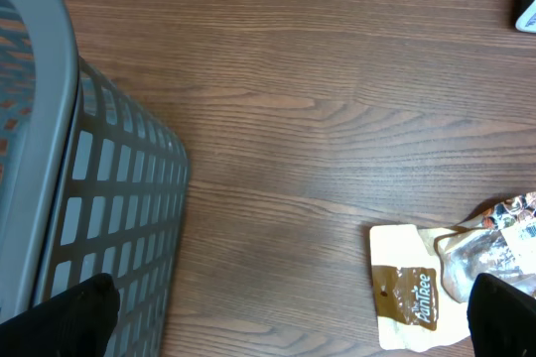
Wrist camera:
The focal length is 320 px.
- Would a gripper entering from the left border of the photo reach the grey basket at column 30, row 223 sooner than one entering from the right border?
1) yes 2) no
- 1)
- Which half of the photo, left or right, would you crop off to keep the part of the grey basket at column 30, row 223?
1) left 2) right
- 2)
